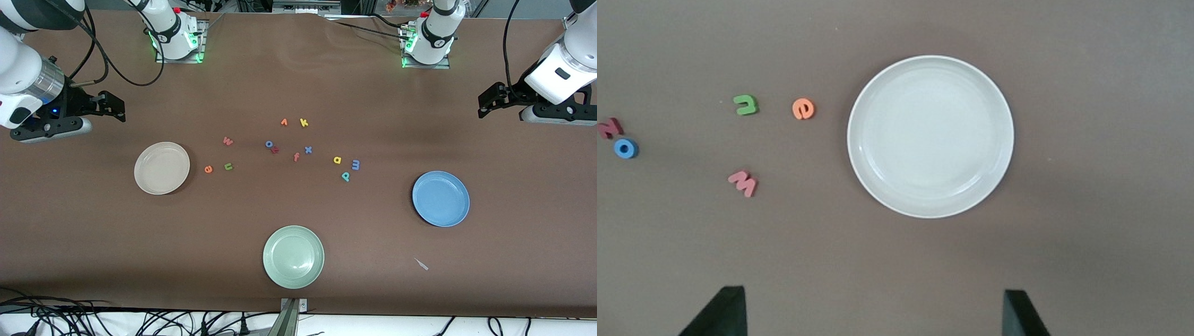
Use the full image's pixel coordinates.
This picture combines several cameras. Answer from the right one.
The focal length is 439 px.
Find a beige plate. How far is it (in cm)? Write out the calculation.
Location: (930, 136)
Edge pixels: (847, 137), (1014, 137)
Span in the image = 1014 - 847 = 167 px
Real span: about 20.0 cm
Distance from the camera = focal length * real span / span in the image = 439 * 20.0 / 167 = 52.6 cm
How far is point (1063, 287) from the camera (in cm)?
58.5
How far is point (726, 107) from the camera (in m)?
0.543
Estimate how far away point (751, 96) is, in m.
0.534
